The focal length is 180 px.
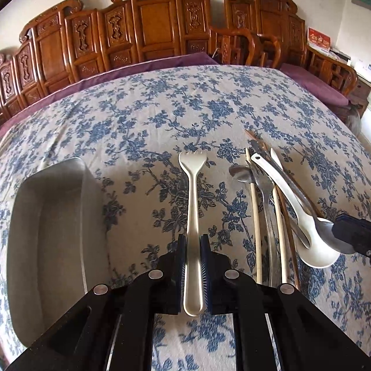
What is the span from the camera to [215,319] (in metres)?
0.13

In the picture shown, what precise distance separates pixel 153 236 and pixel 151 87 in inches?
14.36

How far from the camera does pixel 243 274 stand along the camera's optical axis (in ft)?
0.25

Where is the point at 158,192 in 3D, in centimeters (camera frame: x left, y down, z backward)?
(3.2, 0.9, -21.2)

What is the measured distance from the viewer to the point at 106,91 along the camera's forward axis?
406mm

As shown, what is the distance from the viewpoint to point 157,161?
0.24 meters

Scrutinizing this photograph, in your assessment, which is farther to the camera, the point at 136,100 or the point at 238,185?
the point at 136,100

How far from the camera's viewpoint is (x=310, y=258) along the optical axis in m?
0.14

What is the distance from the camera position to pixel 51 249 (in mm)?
170

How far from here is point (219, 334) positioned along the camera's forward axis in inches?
4.72

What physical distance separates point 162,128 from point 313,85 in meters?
0.92

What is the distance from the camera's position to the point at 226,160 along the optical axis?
23.8cm

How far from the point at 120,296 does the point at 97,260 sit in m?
0.09

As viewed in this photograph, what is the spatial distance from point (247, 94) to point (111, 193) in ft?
1.16

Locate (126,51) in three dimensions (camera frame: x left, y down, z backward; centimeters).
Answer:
(37.2, -83.0, -83.3)

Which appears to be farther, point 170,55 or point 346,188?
point 170,55

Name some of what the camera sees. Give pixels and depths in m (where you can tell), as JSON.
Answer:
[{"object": "white fork", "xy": [193, 218], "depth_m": 0.139}, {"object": "metal tray", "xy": [48, 230], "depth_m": 0.184}, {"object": "carved wooden bench backs", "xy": [147, 29]}, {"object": "floral tablecloth", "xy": [164, 113], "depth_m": 0.310}]

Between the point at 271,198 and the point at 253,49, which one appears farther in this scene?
the point at 253,49
